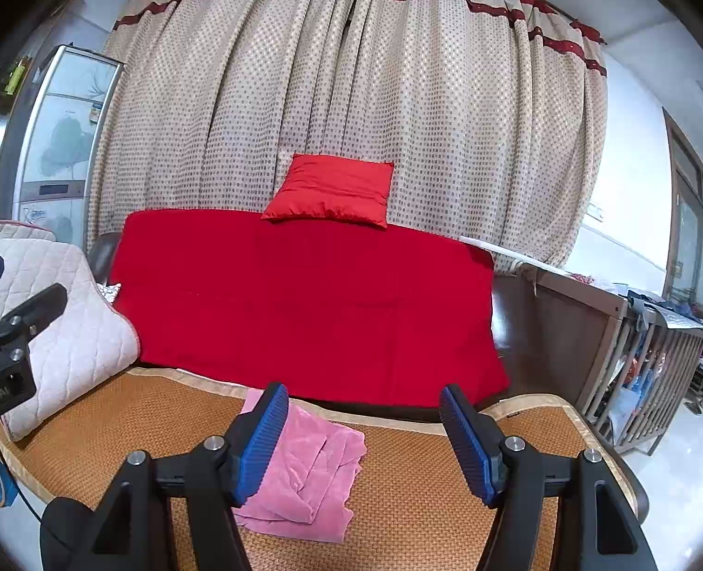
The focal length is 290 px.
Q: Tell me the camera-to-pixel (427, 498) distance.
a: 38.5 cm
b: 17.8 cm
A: a
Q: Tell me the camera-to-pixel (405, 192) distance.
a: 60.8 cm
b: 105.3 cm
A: b
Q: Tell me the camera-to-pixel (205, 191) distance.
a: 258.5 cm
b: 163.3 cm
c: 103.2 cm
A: c
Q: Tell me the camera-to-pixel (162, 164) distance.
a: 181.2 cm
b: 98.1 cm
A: b
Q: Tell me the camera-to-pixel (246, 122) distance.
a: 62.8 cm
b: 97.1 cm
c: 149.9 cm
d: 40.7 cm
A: b
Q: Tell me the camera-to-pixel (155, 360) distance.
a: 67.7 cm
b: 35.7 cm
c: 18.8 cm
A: a
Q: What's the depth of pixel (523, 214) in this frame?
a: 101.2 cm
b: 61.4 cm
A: a
